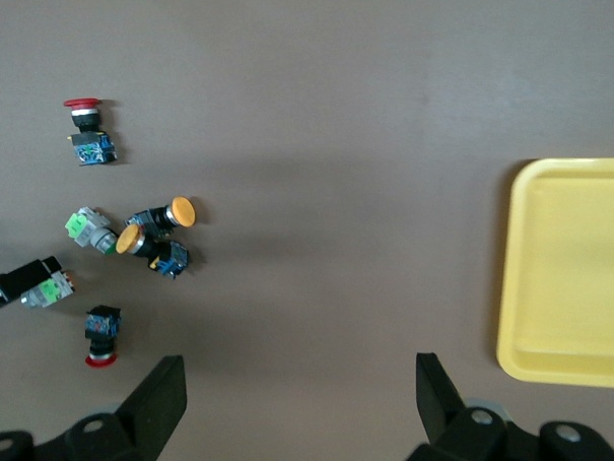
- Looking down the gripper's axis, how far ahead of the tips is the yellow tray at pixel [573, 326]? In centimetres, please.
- Approximately 29.4 centimeters.
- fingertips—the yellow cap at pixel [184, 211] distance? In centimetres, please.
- Approximately 36.1 centimeters.
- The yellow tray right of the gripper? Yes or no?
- Yes.
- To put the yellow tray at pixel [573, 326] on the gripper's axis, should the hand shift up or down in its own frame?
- Down.
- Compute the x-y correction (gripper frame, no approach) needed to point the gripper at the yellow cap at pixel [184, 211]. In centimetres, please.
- Left 16.0 centimeters, up 3.2 centimeters.
